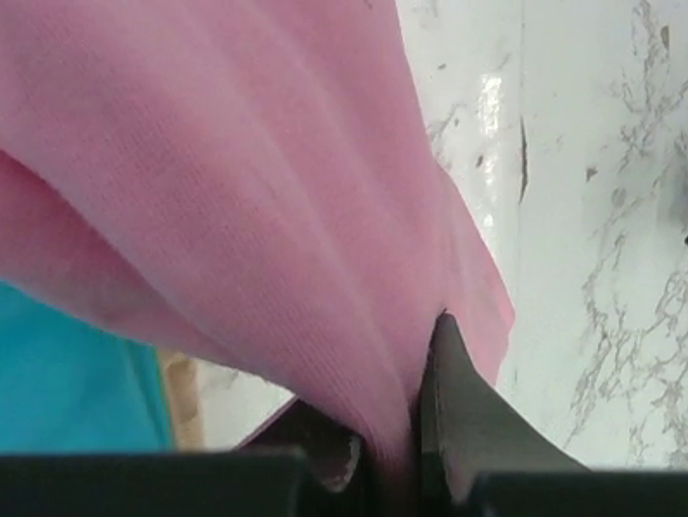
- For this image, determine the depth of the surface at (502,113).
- About 38.1 cm.
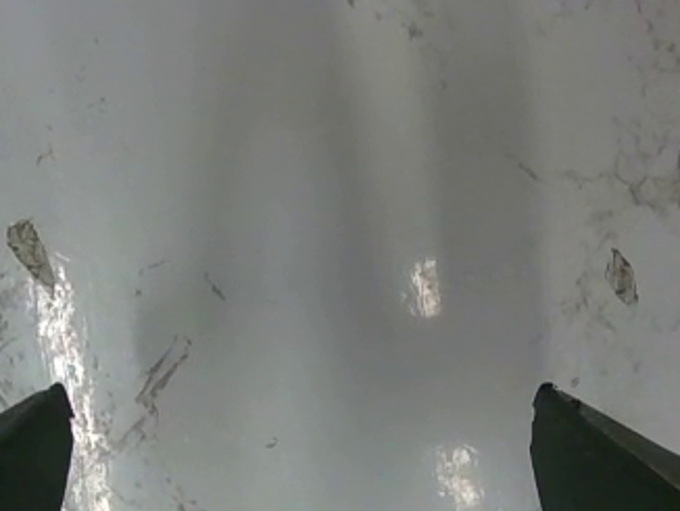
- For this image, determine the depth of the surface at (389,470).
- About 18.3 cm.
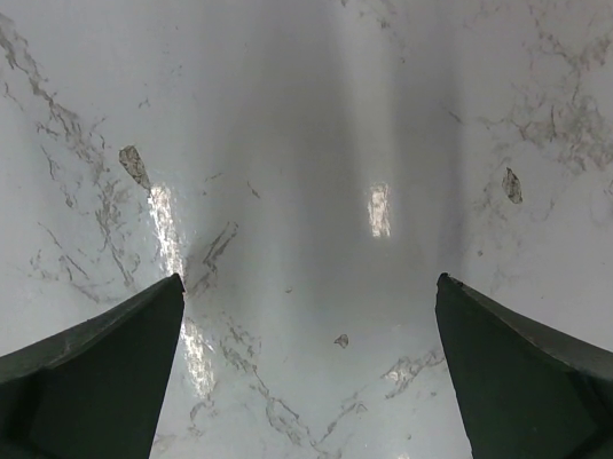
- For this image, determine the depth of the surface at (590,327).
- About 16.3 cm.
